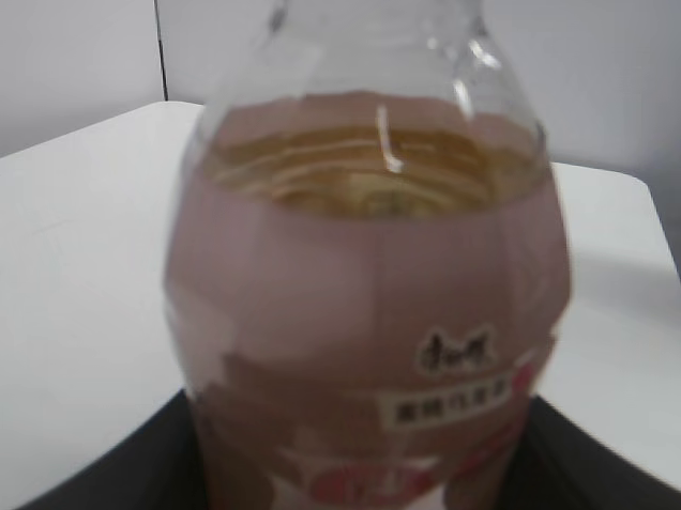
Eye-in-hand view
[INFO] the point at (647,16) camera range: 410mm
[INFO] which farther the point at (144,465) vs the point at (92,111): the point at (92,111)
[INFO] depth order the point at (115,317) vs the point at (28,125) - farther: the point at (28,125)
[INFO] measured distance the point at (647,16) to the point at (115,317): 443mm
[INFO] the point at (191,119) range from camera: 565mm
